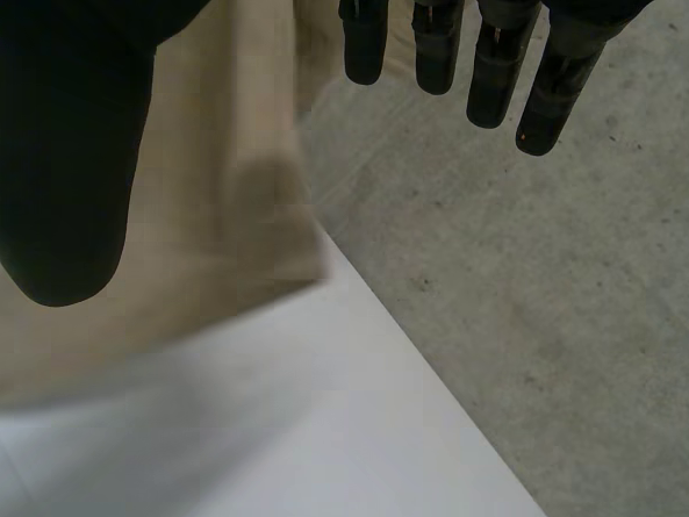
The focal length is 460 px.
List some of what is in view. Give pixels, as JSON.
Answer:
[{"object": "shorts", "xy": [232, 179]}]

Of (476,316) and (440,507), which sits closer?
(440,507)

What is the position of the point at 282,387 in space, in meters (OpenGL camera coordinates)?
(-0.058, -0.121, -0.429)

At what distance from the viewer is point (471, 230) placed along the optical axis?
26.11 inches

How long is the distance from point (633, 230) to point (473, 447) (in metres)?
0.355

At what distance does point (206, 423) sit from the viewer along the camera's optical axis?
1.128 ft

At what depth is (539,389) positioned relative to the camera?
25.35 inches

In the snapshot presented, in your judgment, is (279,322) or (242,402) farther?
(279,322)

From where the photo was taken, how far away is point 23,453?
9.83 inches

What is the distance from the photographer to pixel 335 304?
0.613 metres

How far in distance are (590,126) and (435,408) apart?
424 millimetres

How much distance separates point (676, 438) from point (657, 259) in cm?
23.0

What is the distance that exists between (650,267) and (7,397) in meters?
0.661

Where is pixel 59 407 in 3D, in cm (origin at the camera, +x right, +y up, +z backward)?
(-17.5, -9.2, -28.0)

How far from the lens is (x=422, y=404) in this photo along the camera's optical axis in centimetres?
60.4

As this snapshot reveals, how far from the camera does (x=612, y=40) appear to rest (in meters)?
0.562

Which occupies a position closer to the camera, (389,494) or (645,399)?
(389,494)

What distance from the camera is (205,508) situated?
299 mm
